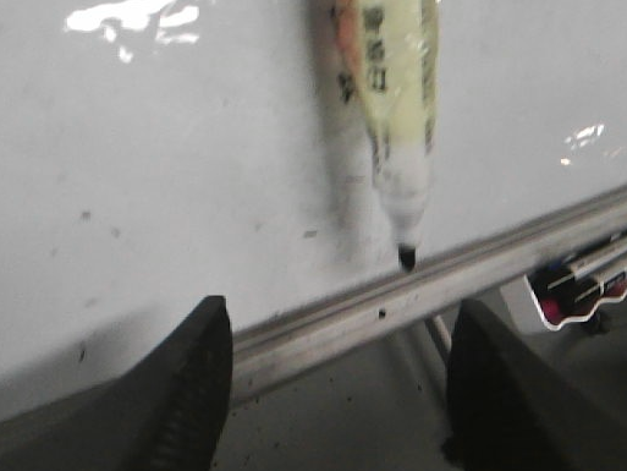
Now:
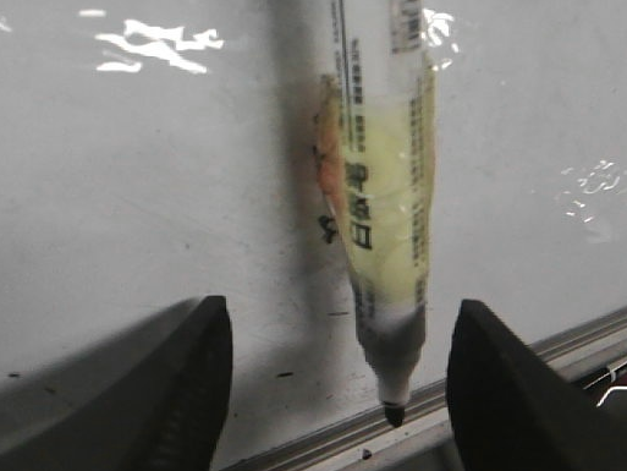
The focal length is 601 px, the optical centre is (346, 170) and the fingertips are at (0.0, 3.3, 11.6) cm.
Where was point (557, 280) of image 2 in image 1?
[547, 159]
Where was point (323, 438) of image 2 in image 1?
[344, 298]
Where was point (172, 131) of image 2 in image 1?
out of view
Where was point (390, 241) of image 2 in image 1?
[403, 81]
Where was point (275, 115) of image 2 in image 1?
out of view
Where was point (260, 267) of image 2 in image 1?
[287, 128]
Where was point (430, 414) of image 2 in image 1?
[437, 280]
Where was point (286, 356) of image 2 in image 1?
[311, 217]
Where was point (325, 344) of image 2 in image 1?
[345, 208]
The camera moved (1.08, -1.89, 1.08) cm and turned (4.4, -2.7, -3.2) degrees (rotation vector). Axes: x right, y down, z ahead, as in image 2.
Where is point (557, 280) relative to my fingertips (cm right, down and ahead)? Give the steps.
Same point in image 1: (547, 159)
Lens distortion: small
With the camera's turn undone = (547, 159) rotated by (-4.4, 2.7, 3.2) degrees = (579, 218)
Shift in y = 218 - 280 = -62 px
Pixels from centre = 218 - 170 = 48 px
Depth = (focal length * move down - pixels from centre * move ahead) / shift = (601 * (-1.89) - 48 * 1.08) / (-62) = (-1135.89 - 51.84) / (-62) = -1187.73 / (-62) = 19.2 cm
Right of the camera = (x - centre x) * depth / focal length = (557 - 346) * 19.2 / 601 = 6.7 cm
Down from the camera = (y - centre y) * depth / focal length = (280 - 170) * 19.2 / 601 = 3.5 cm
Offset = (right, down, depth) - fingertips = (6.7, 3.5, 19.2) - (0.0, 3.3, 11.6) = (6.7, 0.2, 7.6) cm
If I closed now, would that point be between the fingertips? no
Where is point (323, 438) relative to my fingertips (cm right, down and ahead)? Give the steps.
Same point in image 1: (344, 298)
Lens distortion: small
With the camera's turn undone = (344, 298) rotated by (-4.4, 2.7, 3.2) degrees = (364, 348)
Shift in y = 348 - 438 = -90 px
Pixels from centre = 348 - 170 = 178 px
Depth = (focal length * move down - pixels from centre * move ahead) / shift = (601 * (-1.89) - 178 * 1.08) / (-90) = (-1135.89 - 192.24) / (-90) = -1328.13 / (-90) = 14.8 cm
Right of the camera = (x - centre x) * depth / focal length = (323 - 346) * 14.8 / 601 = -0.6 cm
Down from the camera = (y - centre y) * depth / focal length = (438 - 170) * 14.8 / 601 = 6.6 cm
Offset = (right, down, depth) - fingertips = (-0.6, 6.6, 14.8) - (0.0, 3.3, 11.6) = (-0.6, 3.3, 3.2) cm
If I closed now, would that point be between the fingertips? no
